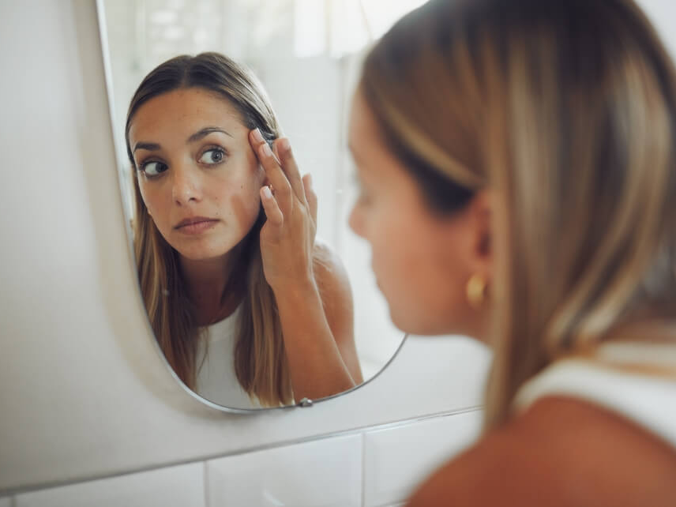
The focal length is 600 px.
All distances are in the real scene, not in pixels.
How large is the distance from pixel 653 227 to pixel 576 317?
67 mm

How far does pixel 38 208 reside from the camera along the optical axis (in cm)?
57

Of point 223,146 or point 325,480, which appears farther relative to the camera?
point 325,480

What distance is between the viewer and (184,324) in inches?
23.9

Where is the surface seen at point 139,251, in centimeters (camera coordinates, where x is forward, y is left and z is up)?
(59, 19, 0)

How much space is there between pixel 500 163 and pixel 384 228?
10 cm

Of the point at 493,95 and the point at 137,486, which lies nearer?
the point at 493,95

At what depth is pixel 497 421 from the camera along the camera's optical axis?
1.23 ft

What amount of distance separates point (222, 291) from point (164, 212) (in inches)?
3.8

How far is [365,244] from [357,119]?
245mm

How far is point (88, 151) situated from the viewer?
1.90 ft

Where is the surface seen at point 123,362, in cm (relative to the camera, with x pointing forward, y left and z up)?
(62, 22, -11)

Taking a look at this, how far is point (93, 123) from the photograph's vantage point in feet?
1.88

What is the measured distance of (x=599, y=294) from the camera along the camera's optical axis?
0.34 meters

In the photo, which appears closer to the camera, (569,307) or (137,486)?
(569,307)

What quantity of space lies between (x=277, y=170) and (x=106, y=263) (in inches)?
7.6

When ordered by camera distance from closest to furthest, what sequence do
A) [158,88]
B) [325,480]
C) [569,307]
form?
1. [569,307]
2. [158,88]
3. [325,480]

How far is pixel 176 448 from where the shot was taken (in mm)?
650

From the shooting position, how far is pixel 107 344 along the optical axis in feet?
2.00

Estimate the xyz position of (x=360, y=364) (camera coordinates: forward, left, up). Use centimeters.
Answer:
(69, -3, -13)

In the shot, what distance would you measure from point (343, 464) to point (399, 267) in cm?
39

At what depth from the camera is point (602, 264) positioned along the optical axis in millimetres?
334

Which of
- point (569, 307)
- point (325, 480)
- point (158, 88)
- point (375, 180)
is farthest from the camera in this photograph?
point (325, 480)
